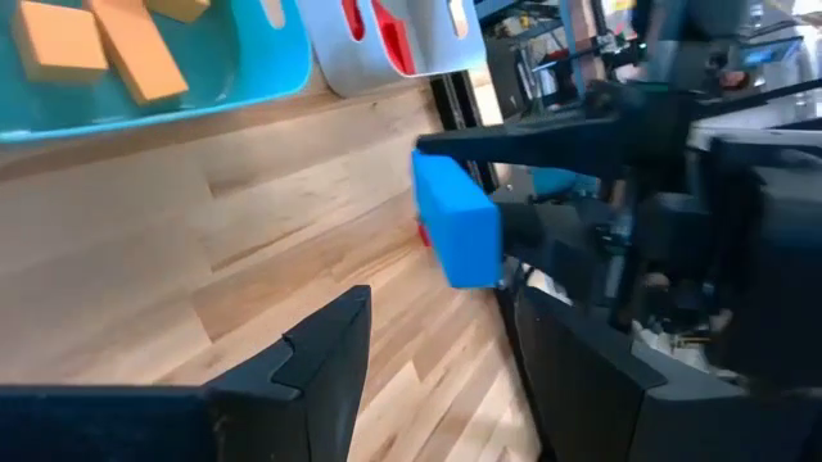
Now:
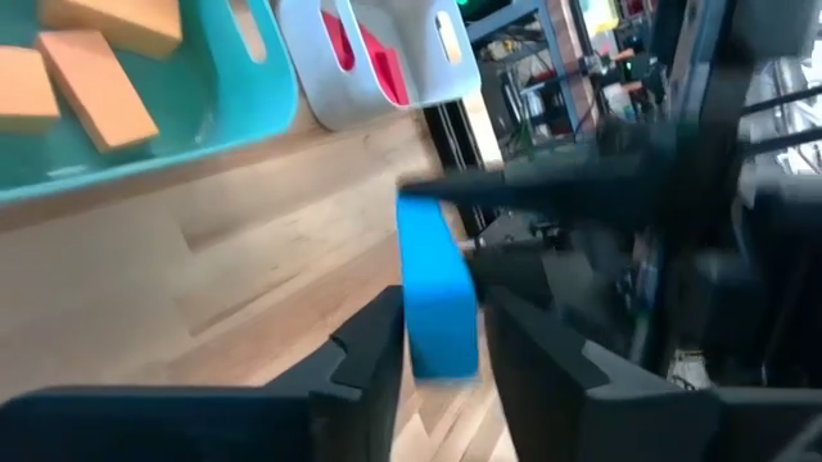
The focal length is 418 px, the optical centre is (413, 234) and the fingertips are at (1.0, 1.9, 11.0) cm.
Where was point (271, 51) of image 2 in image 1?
[289, 18]
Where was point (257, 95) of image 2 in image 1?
[275, 58]
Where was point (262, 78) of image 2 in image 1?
[280, 43]
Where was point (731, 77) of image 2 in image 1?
[693, 53]
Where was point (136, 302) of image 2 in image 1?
[166, 237]
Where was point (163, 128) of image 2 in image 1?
[192, 86]
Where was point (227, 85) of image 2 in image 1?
[249, 48]
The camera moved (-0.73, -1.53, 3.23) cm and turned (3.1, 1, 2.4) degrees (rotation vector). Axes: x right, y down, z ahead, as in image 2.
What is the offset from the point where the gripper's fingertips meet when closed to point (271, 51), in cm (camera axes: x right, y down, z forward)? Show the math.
In image 1: (289, 18)
Lens distortion: small
With the camera's turn undone = (289, 18) rotated by (-3.1, -1, -2.4) degrees = (276, 50)
Disparity in x = 276 - 271 = 5 px, too small to triangulate
Depth: about 25.1 cm
Right of the camera = (x - centre x) * depth / focal length = (271 - 413) * 25.1 / 418 = -8.5 cm
Down from the camera = (y - centre y) * depth / focal length = (51 - 234) * 25.1 / 418 = -11.0 cm
From the fingertips = (right, down, depth) - fingertips = (-8.5, -11.0, 25.1) - (1.0, 1.9, 11.0) = (-9.5, -12.9, 14.1) cm
Would closing now pinch that exact spot? no
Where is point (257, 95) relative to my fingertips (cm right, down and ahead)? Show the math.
In image 1: (275, 58)
Lens distortion: small
With the camera's turn undone = (275, 58) rotated by (-3.1, -1, -2.4) degrees = (263, 89)
Disparity in x = 263 - 257 = 6 px, too small to triangulate
Depth: about 26.1 cm
Right of the camera = (x - centre x) * depth / focal length = (257 - 413) * 26.1 / 418 = -9.7 cm
Down from the camera = (y - centre y) * depth / focal length = (95 - 234) * 26.1 / 418 = -8.7 cm
From the fingertips = (right, down, depth) - fingertips = (-9.7, -8.7, 26.1) - (1.0, 1.9, 11.0) = (-10.7, -10.6, 15.1) cm
Would closing now pinch that exact spot? no
